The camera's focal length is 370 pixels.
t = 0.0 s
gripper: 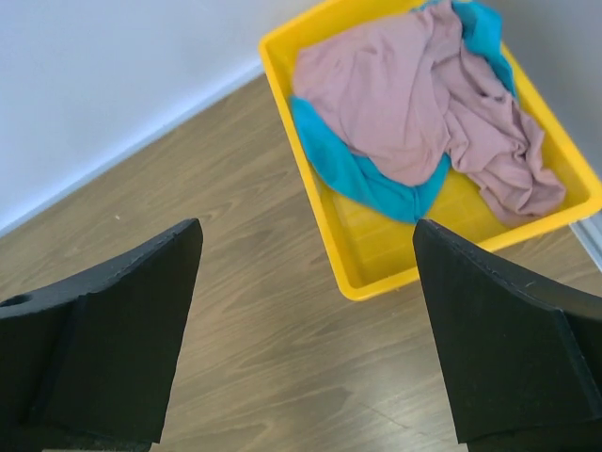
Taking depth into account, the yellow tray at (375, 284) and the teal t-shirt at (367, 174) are 16.0 centimeters apart.
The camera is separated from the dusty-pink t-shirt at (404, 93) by 48.0 centimeters.
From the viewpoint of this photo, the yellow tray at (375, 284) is 38.3 centimeters away.
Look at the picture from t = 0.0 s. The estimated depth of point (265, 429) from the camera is 42.4 centimeters.
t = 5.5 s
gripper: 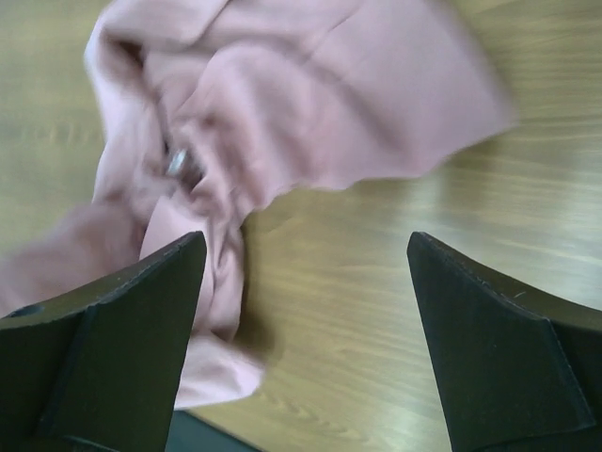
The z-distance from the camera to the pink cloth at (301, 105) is 26.7 centimeters.
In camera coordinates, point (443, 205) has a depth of 25.0 centimeters.
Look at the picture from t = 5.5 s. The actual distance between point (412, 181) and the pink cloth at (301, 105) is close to 9.6 centimeters.
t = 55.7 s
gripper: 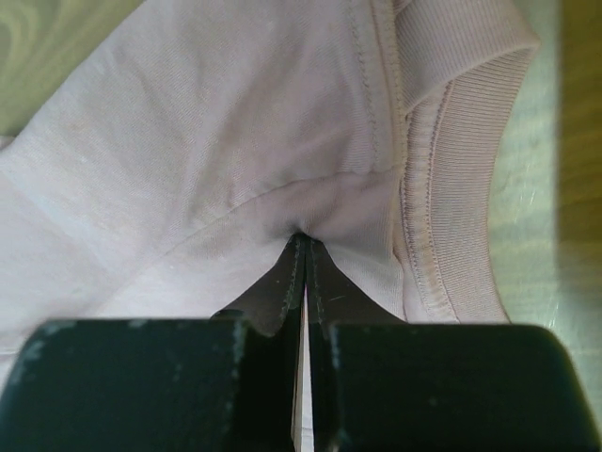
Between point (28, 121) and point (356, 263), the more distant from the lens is point (28, 121).
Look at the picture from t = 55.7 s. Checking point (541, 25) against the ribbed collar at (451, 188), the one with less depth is point (541, 25).
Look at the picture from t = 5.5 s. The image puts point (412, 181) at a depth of 25.8 centimeters.
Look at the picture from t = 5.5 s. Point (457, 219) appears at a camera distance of 24.7 centimeters.
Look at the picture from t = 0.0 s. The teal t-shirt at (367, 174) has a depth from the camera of 48.2 centimeters.
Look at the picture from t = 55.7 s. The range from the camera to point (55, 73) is 16.3 centimeters.
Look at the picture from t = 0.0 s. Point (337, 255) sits 42.1 centimeters from the camera.
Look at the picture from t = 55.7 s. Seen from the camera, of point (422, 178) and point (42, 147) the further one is point (42, 147).
